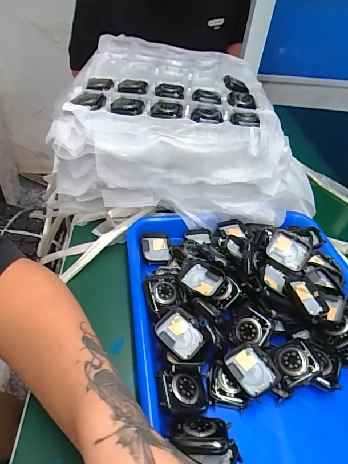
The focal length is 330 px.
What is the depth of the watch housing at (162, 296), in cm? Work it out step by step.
Edges: (147, 277), (166, 311)
Physical size ≈ 3.9 cm
Apparent size = √((166 − 147)² + (311 − 277)²) = 39 px
Depth = focal length × physical size ÷ apparent size = 330 × 3.9 ÷ 39 = 33.0 cm
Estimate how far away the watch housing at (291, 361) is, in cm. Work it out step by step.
Edges: (286, 343), (307, 382)
Physical size ≈ 4.0 cm
Apparent size = √((307 − 286)² + (382 − 343)²) = 44 px
Depth = focal length × physical size ÷ apparent size = 330 × 4.0 ÷ 44 = 30.0 cm
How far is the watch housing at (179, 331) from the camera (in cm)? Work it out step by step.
Edges: (163, 316), (199, 351)
Physical size ≈ 4.5 cm
Apparent size = √((199 − 163)² + (351 − 316)²) = 50 px
Depth = focal length × physical size ÷ apparent size = 330 × 4.5 ÷ 50 = 29.7 cm
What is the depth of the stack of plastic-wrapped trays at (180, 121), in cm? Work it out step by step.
Edges: (46, 139), (302, 167)
Physical size ≈ 41.0 cm
Apparent size = √((302 − 46)² + (167 − 139)²) = 258 px
Depth = focal length × physical size ÷ apparent size = 330 × 41.0 ÷ 258 = 52.4 cm
